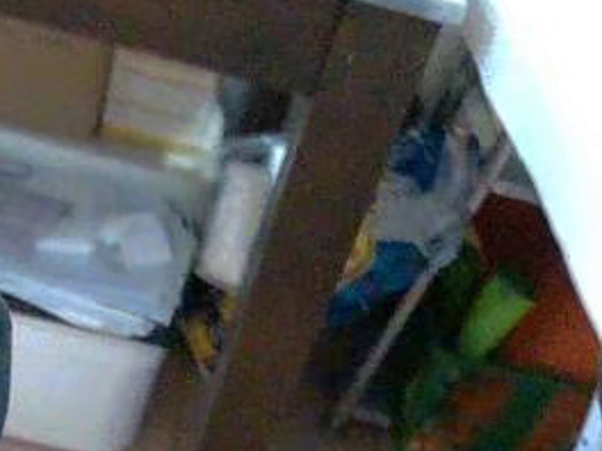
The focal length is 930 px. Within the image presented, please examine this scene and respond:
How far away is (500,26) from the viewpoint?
0.565 meters

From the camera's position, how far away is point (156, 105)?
43.24 inches

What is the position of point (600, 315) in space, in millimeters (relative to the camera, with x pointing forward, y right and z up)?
(391, 124, -38)

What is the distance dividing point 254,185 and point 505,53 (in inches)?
20.66

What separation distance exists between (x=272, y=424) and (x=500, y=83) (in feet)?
1.195

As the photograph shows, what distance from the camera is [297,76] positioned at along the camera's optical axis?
587mm

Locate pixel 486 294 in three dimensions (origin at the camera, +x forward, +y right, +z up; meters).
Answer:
(1.037, 0.204, -0.078)

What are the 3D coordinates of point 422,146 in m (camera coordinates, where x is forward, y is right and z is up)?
(0.993, 0.127, 0.082)

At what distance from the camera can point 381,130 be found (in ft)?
1.988

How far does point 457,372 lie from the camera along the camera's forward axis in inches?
42.54

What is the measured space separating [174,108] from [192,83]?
0.040 meters

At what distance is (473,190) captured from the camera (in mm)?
978

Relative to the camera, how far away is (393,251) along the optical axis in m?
1.014

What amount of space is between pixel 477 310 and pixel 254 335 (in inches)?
16.01

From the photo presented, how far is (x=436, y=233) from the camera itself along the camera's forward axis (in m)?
1.014

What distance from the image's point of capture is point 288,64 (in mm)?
582

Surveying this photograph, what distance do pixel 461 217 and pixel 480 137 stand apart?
0.286 ft
